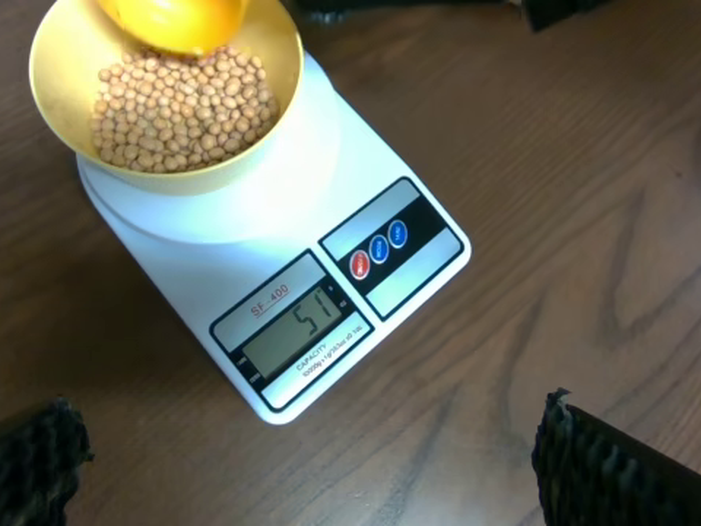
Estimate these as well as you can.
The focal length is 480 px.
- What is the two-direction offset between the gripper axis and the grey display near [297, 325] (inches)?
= 0.4 left, then 2.5 down
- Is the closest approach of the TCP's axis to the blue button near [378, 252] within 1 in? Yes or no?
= no
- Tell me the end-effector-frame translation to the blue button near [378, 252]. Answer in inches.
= 1.4 right, then 1.5 down, then 6.6 forward
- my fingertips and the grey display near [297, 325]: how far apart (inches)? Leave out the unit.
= 5.9
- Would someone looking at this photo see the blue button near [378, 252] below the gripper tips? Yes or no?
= no
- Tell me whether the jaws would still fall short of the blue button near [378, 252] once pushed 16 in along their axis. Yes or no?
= no
